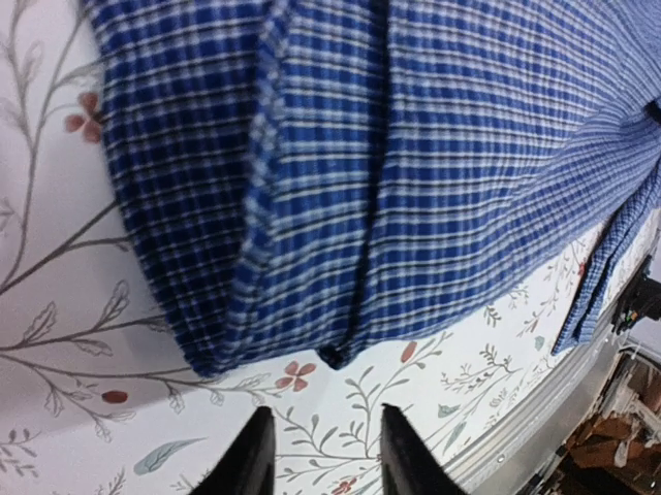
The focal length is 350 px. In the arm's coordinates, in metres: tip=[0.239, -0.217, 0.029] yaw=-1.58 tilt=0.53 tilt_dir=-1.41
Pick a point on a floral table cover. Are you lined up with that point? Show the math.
Floral table cover: pixel (106, 415)
Where the gripper would land: (288, 367)
Error right in the picture: about -0.064 m
Error up in the picture: about -0.001 m
Picture right, in the arm's axes = (cos(yaw), sin(yaw)) = (cos(-1.58), sin(-1.58)) = (-0.009, -1.000)
Picture up, in the arm's axes = (-sin(yaw), cos(yaw)) = (1.000, -0.009)
Move = error right * picture right + error up * picture up = -0.064 * (-0.009, -1.000) + (-0.001) * (1.000, -0.009) = (0.000, 0.064) m
Target = tip + move = (0.239, -0.217) + (0.000, 0.064) = (0.239, -0.153) m
Distance to move = sqrt(0.000^2 + 0.064^2) = 0.064 m
Lined up (within 0.02 m)? 0.064 >= 0.02, so no
